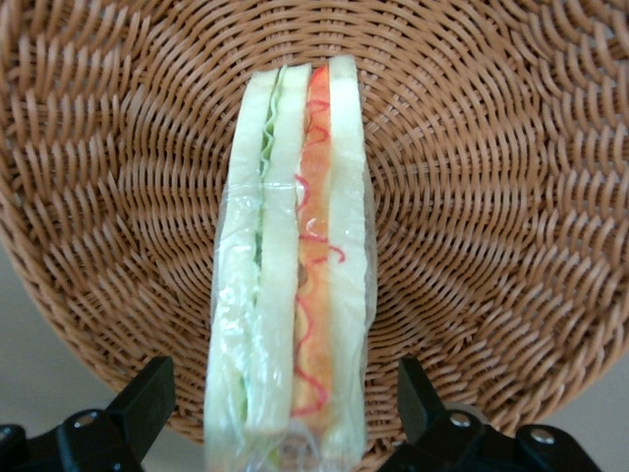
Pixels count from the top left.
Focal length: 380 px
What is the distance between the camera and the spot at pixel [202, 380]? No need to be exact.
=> approx. 22 cm
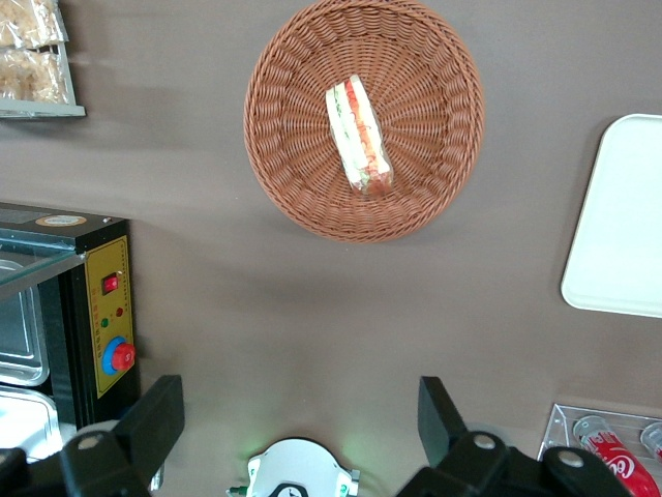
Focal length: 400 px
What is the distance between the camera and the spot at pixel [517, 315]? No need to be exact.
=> approx. 59 cm
